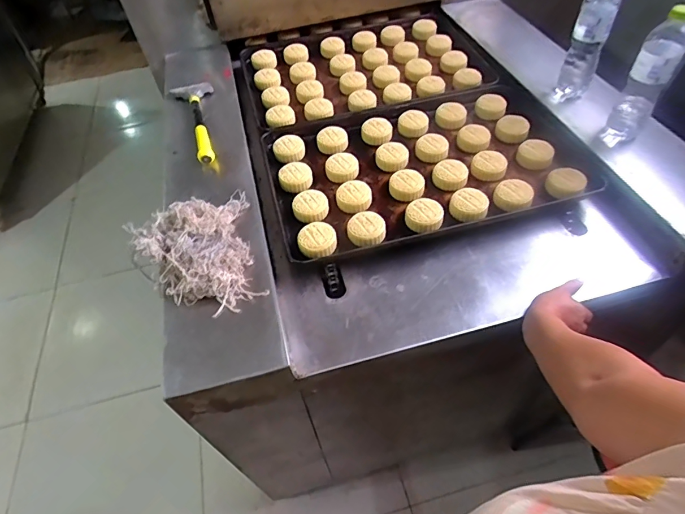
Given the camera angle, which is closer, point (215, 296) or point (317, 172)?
point (215, 296)

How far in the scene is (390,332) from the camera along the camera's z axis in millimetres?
666

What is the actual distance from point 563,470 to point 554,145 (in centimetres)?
106.1

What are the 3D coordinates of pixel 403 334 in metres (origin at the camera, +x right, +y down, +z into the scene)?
(0.096, 0.122, 0.659)

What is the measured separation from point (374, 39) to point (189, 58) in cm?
51.4

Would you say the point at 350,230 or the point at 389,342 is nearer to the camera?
the point at 389,342

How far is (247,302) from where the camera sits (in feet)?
2.139

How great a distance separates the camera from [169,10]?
1.093 meters

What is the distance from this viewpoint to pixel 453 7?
1.183 m

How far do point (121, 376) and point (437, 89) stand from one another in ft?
5.254

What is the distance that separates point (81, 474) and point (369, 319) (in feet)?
3.946

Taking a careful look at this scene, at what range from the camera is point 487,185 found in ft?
2.772

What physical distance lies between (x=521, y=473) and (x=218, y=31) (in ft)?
5.128

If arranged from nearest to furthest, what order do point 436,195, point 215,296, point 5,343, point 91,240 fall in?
point 215,296
point 436,195
point 5,343
point 91,240

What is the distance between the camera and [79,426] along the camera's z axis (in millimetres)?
1362

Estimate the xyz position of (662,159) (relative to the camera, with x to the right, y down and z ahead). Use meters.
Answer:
(0.636, -0.193, 0.838)

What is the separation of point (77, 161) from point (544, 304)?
2572 millimetres

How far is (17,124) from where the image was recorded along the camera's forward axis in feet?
7.426

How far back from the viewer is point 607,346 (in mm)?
464

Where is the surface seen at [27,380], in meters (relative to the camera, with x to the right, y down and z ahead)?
(-1.194, 0.470, 1.592)

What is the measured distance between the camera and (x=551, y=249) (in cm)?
77.6

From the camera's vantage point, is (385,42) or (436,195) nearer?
(436,195)

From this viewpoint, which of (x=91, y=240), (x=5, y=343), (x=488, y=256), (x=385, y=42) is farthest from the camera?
(x=91, y=240)
